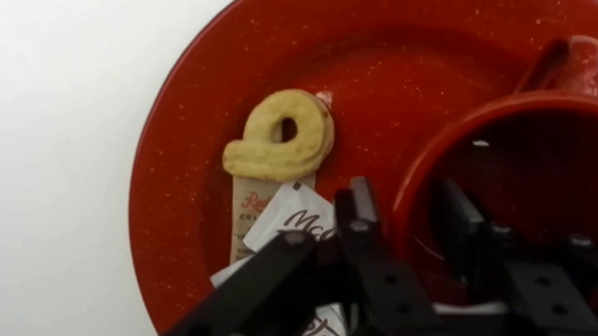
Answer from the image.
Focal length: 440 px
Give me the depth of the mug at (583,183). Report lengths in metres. ~0.166 meters.
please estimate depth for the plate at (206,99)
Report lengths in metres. ~0.210 meters.
